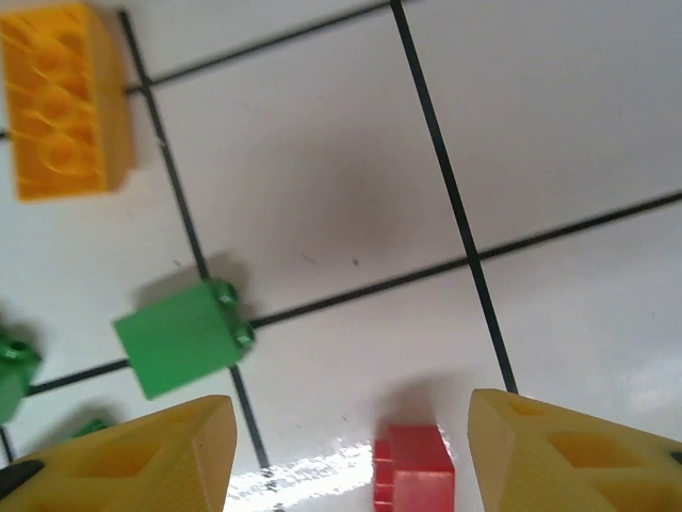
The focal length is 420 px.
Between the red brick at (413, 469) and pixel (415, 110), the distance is twelve centimetres.
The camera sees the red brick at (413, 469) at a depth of thirteen centimetres.
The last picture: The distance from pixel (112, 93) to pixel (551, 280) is seventeen centimetres.
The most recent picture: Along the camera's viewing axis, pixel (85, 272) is sixteen centimetres out.
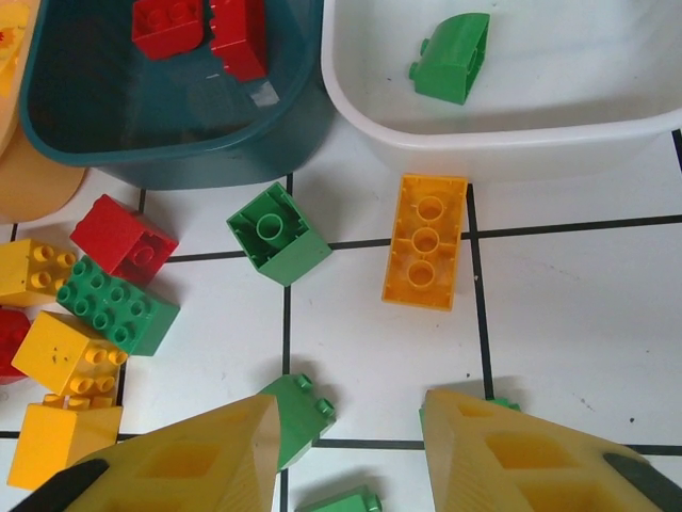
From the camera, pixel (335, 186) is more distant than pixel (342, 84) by five centimetres.
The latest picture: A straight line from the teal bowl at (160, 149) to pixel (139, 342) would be ten centimetres long.
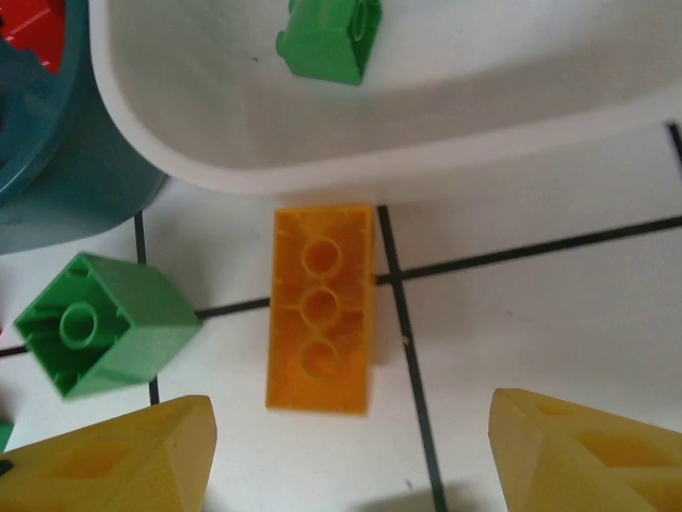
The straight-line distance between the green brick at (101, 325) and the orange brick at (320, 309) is seven centimetres.
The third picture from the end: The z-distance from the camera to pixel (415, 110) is sixteen centimetres.
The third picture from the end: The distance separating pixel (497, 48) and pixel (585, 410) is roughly fourteen centimetres.
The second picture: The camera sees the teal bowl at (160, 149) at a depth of nineteen centimetres.
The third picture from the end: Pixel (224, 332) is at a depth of fifteen centimetres.
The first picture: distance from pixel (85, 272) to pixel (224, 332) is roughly seven centimetres
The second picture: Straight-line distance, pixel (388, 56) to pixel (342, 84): eight centimetres.
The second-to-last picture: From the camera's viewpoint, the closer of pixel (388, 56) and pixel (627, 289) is pixel (627, 289).
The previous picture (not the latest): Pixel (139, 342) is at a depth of twenty-two centimetres.
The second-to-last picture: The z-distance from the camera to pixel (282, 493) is twenty centimetres.
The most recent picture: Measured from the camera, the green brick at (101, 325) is thirteen centimetres away.
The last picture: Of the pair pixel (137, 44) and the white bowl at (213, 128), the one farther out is the white bowl at (213, 128).
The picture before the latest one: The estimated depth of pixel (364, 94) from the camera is twenty-four centimetres.
